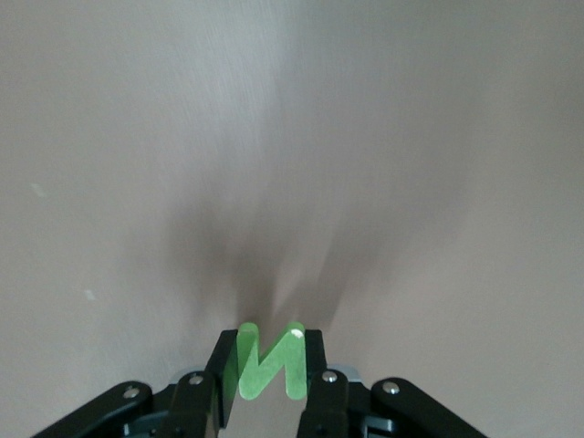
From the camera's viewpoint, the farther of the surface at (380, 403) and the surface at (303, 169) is the surface at (303, 169).
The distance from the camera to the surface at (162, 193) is 0.161 m.
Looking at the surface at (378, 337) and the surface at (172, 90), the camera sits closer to the surface at (172, 90).
